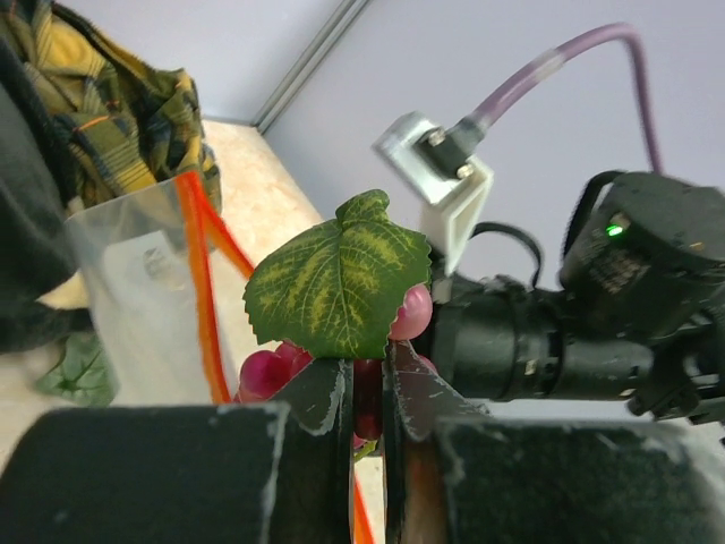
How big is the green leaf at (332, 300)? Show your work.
Real span ≈ 4.5 cm
Edge pixels: (275, 341), (424, 238)
Span in the image = √((424 - 275)² + (341 - 238)²) = 181 px
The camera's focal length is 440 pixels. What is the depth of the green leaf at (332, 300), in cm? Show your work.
Distance = focal length × real span / span in the image = 440 × 4.5 / 181 = 10.9 cm
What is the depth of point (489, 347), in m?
0.201
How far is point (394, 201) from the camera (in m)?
0.838
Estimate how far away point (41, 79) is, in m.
0.343
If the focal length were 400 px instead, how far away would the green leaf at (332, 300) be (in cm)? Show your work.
Distance = focal length × real span / span in the image = 400 × 4.5 / 181 = 9.9 cm
